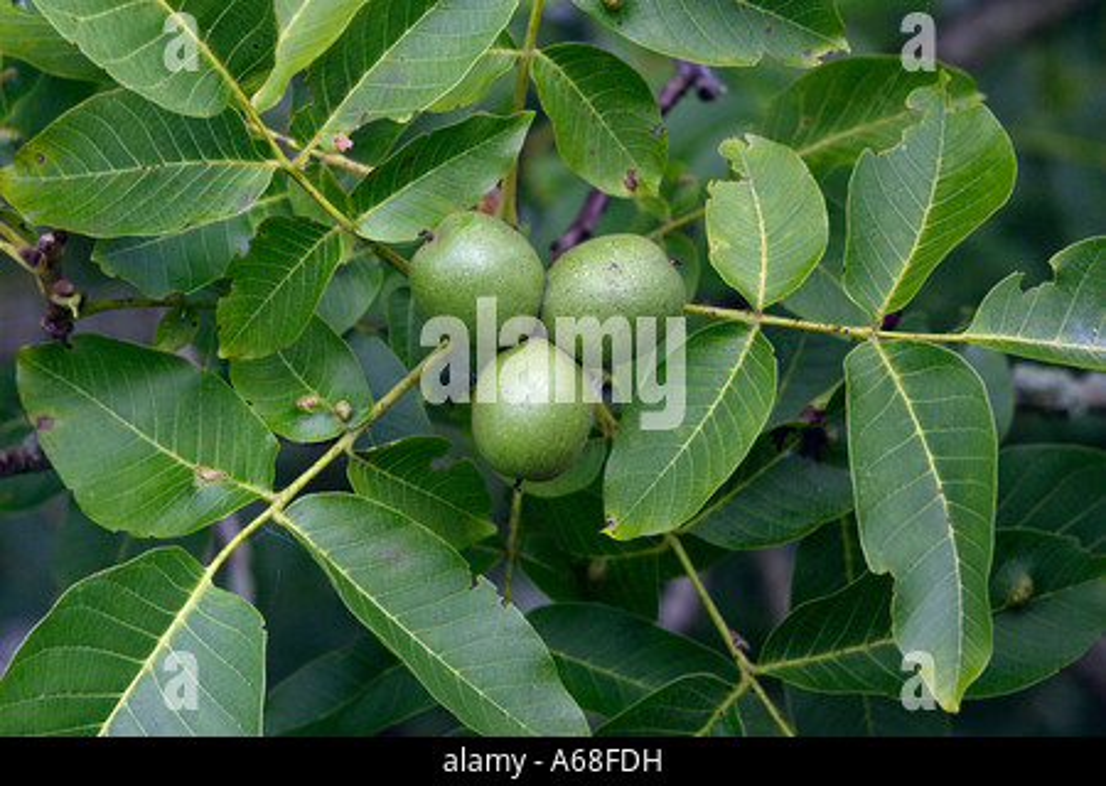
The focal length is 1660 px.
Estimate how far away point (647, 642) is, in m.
0.578
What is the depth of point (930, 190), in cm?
50.3
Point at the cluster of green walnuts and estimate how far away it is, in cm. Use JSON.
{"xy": [546, 359], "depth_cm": 51.2}
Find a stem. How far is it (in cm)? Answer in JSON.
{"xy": [817, 325], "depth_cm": 51.5}
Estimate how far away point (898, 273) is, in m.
0.510
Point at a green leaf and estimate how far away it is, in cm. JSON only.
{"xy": [925, 499], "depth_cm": 47.5}
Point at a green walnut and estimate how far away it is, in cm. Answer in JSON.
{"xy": [610, 298], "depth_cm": 51.7}
